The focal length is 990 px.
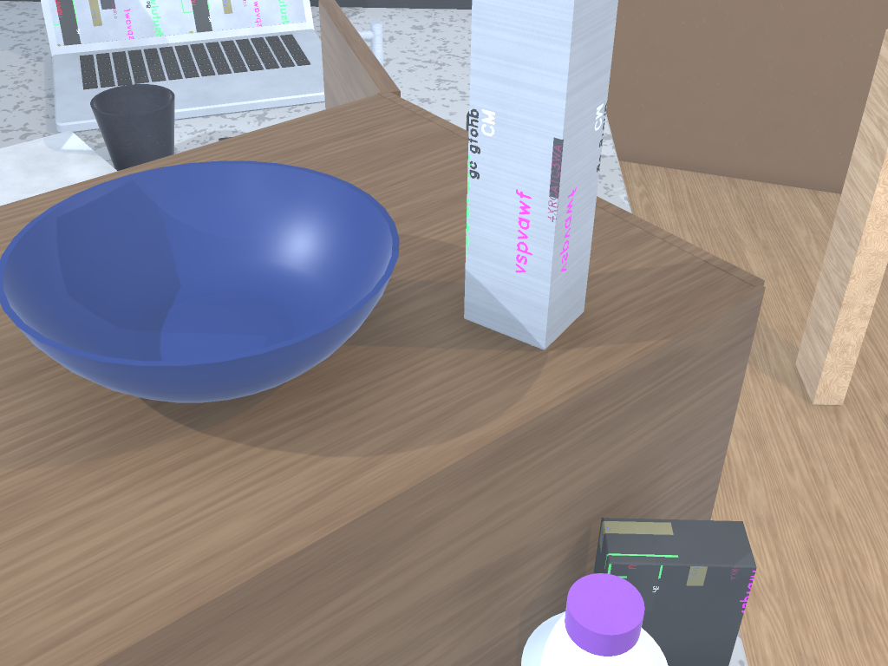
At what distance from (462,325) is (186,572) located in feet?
0.587

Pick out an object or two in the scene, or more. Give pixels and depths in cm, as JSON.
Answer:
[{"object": "bowl", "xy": [199, 277], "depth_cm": 48.4}, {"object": "box", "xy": [683, 582], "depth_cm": 47.1}]

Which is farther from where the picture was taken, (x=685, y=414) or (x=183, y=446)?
(x=685, y=414)

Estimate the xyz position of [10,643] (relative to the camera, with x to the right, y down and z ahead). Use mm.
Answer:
(-139, 100, 319)

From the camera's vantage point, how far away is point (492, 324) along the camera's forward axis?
0.460 metres

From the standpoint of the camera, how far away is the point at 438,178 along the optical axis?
1.931ft

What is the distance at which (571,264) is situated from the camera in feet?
1.448

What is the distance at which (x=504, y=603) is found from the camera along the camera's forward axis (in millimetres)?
470

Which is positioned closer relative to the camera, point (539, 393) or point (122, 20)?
point (539, 393)

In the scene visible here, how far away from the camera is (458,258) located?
20.25 inches

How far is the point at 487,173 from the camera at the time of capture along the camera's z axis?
0.418 metres

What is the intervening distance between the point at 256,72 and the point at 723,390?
2.705 feet

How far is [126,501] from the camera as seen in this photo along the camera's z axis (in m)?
0.371

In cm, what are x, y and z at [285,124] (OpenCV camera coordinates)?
(-10.4, -13.7, 65.0)

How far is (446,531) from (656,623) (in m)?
0.146

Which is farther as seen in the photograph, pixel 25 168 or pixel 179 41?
pixel 179 41

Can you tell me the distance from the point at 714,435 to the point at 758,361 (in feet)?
5.975

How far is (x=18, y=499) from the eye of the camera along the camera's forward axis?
37.1cm
